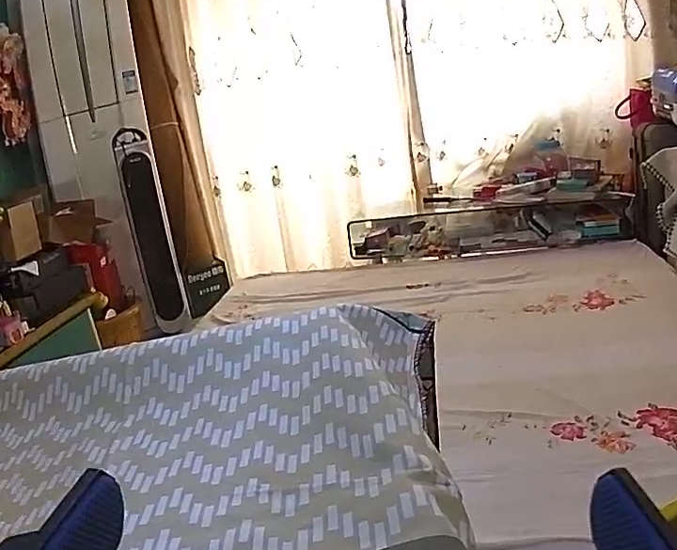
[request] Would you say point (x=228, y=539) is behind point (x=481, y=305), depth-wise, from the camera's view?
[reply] no
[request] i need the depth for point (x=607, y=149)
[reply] 2.5 meters
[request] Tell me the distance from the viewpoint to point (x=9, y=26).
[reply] 2.2 meters
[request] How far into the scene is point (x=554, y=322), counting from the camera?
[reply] 1.6 meters
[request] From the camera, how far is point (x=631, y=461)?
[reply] 1.0 meters
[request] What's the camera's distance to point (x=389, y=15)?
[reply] 2.6 meters
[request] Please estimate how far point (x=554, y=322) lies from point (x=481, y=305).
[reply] 0.3 meters
